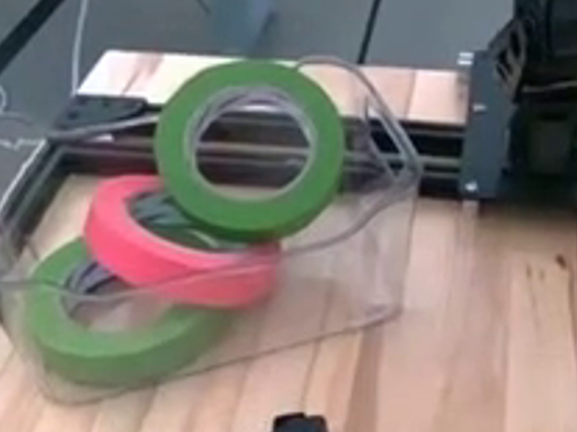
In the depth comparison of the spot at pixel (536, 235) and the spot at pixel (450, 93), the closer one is the spot at pixel (536, 235).
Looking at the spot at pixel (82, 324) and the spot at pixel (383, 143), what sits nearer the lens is the spot at pixel (82, 324).
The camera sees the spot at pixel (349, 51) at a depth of 102in.
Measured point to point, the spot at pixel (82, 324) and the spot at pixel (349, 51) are 85in apart.
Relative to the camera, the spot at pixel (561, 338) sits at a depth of 22in.
